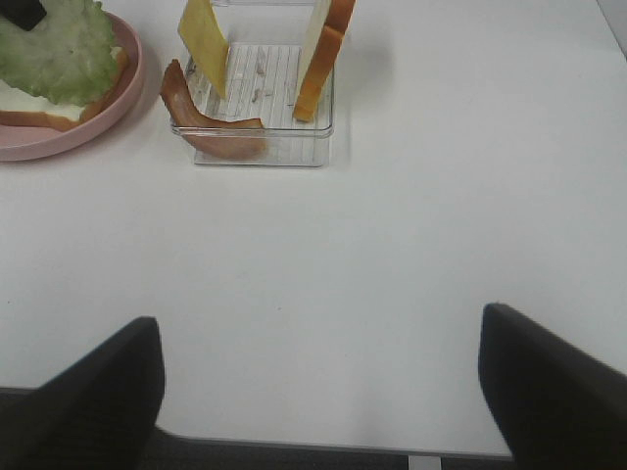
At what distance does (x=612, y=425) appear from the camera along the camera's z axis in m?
0.072

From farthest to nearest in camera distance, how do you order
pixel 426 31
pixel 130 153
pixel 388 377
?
pixel 426 31
pixel 130 153
pixel 388 377

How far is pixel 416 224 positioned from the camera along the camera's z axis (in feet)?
1.292

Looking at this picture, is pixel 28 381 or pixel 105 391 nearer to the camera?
pixel 105 391

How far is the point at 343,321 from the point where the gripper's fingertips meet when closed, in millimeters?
233

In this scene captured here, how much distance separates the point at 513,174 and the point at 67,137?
15.09 inches

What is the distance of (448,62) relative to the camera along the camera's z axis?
1.665 feet

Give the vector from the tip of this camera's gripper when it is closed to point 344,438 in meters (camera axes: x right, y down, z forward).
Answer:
(0.019, 0.106, 0.185)

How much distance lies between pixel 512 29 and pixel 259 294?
403 mm

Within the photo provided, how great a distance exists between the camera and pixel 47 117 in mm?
440

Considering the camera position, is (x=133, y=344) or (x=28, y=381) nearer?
(x=133, y=344)

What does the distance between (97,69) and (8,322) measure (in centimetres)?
23.4

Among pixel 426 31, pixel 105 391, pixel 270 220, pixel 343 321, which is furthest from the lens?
pixel 426 31

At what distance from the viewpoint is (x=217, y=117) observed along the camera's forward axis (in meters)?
0.467

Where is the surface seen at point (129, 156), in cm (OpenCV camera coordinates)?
(-16.5, -5.4, 44.2)

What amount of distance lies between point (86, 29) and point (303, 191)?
0.236 metres

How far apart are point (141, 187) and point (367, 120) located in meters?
0.213

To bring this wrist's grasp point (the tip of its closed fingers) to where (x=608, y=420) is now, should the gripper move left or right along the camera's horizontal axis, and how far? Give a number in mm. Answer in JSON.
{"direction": "right", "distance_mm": 43}

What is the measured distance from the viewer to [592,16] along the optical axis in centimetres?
54.5

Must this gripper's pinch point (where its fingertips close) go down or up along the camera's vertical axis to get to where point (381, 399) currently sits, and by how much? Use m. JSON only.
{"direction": "down", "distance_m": 0.087}

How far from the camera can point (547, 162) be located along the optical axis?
42.9 centimetres

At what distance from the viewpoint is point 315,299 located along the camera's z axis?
0.358m

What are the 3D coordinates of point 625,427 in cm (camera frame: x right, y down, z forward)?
(4.4, 3.0, 7.0)

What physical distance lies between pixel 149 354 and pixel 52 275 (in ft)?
1.016

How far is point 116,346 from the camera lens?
100 mm

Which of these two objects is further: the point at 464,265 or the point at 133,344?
the point at 464,265

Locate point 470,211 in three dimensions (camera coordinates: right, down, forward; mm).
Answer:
(128, -4, 400)
